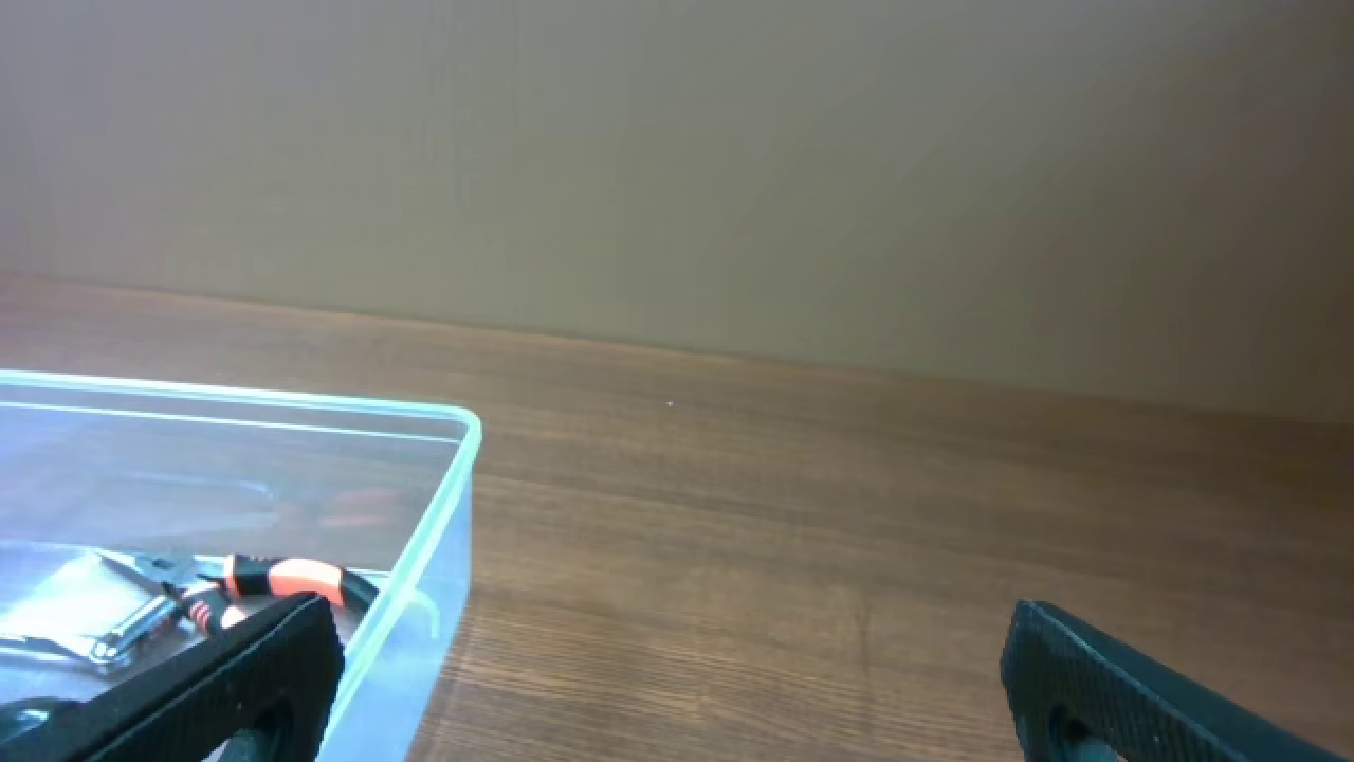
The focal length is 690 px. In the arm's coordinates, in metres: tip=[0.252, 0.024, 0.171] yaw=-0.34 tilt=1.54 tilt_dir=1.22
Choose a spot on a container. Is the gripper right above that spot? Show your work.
Container: at (153, 466)
Spot straight below the gripper: below the picture
Error right in the picture ≈ -0.251 m
Error up in the picture ≈ 0.216 m
Picture right, in the arm's axes = (cos(yaw), sin(yaw)) = (cos(-0.34), sin(-0.34)) = (0.943, -0.333)
Picture up, in the arm's axes = (-sin(yaw), cos(yaw)) = (0.333, 0.943)
Move = error right × picture right + error up × picture up = -0.251 × (0.943, -0.333) + 0.216 × (0.333, 0.943) = (-0.165, 0.287) m
New position = tip + move = (0.252, 0.024) + (-0.165, 0.287) = (0.087, 0.311) m
Length of the move = √((-0.165)² + 0.287²) = 0.331 m
Lined up (within 0.02 m)? 0.331 ≥ 0.02, so no
